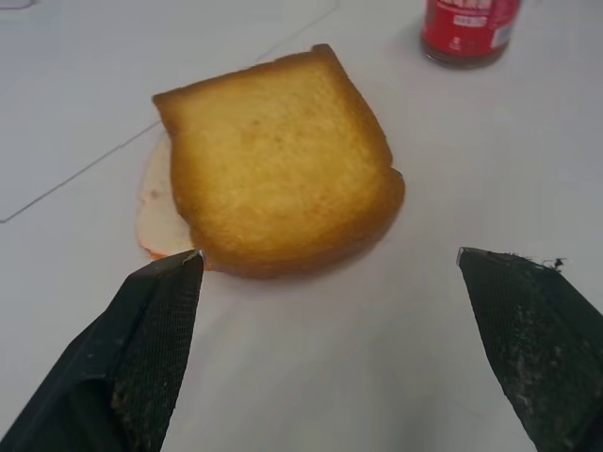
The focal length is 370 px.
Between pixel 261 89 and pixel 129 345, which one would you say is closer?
pixel 129 345

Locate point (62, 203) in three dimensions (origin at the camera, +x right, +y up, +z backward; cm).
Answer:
(-13.9, 1.6, -21.7)

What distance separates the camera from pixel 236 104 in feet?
0.663

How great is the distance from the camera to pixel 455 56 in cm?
23.4

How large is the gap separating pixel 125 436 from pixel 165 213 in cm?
14.4

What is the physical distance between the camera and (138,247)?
0.630ft

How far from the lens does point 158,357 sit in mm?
70

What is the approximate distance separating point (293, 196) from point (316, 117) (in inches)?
2.06

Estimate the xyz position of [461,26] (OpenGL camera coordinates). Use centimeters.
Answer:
(9.7, 12.3, -22.1)

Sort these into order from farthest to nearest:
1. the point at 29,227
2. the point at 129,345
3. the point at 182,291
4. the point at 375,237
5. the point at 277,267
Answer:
1. the point at 29,227
2. the point at 375,237
3. the point at 277,267
4. the point at 182,291
5. the point at 129,345

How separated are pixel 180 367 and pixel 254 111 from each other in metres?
0.149

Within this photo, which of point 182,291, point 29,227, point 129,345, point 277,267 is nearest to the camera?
point 129,345

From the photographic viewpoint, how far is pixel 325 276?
17.3cm

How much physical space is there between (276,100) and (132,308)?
0.161 metres

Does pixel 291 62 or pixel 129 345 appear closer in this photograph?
pixel 129 345

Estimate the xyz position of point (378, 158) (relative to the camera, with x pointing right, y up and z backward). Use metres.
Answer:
(0.038, 0.035, -0.179)

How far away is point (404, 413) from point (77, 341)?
0.099m

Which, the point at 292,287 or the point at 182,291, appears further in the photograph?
the point at 292,287

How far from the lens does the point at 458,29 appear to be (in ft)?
0.728

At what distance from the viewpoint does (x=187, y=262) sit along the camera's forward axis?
89mm

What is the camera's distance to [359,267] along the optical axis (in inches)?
6.81

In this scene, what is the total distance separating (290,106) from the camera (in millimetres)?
199

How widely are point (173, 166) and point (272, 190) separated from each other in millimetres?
55
